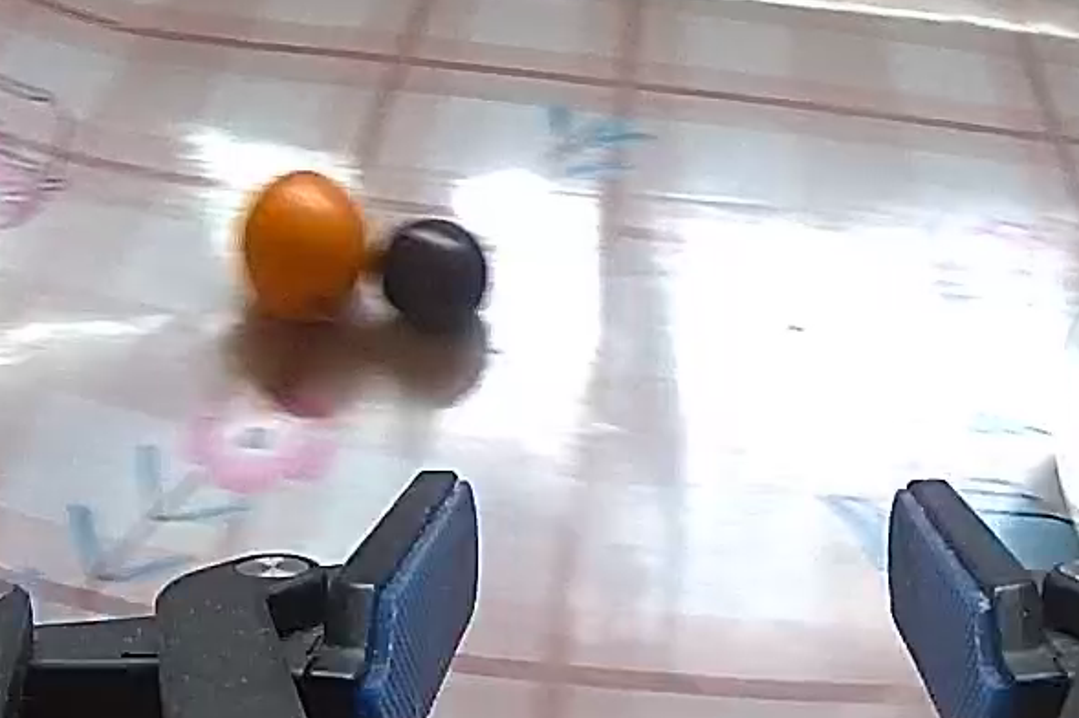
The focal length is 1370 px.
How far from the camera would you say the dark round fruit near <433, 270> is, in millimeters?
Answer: Approx. 261 millimeters
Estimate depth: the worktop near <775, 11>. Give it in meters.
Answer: Approx. 0.38 meters
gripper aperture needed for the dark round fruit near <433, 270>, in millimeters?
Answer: Approx. 23 millimeters
